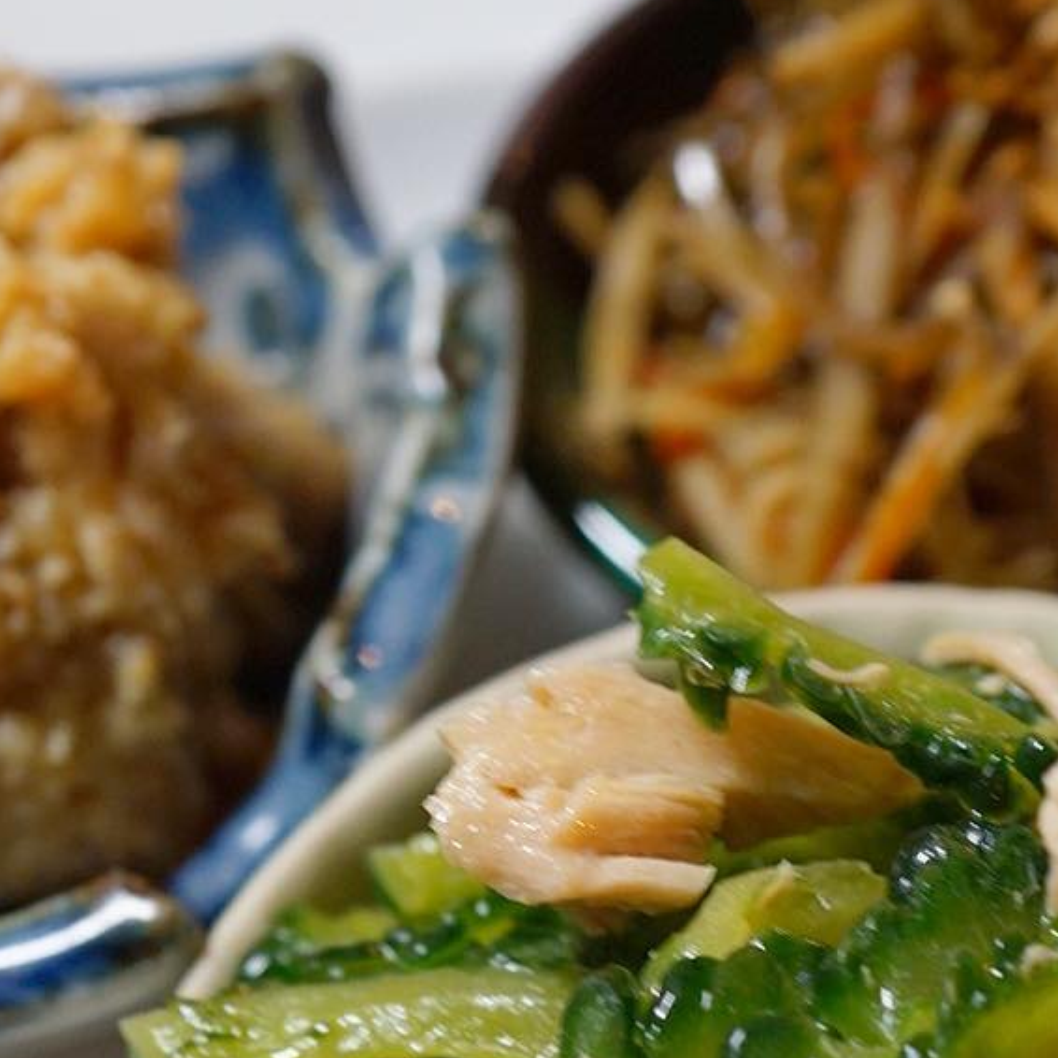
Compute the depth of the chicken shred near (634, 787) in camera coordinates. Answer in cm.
Approximately 20.1cm.
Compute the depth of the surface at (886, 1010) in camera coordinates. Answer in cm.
Approximately 18.6cm.
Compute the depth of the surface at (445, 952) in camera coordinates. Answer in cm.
Approximately 21.0cm.
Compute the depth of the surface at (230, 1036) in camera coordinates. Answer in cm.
Approximately 20.8cm.
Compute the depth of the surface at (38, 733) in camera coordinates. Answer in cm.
Approximately 27.2cm.
